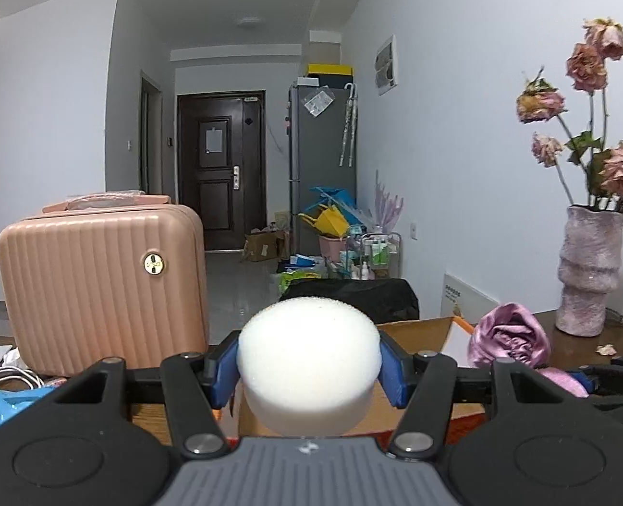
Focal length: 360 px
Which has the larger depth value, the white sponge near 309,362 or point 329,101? point 329,101
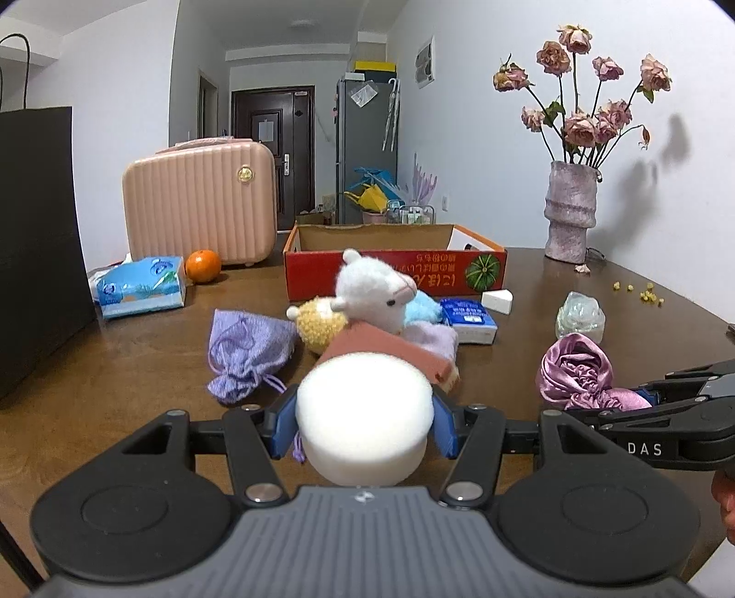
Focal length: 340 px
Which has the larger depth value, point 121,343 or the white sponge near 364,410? point 121,343
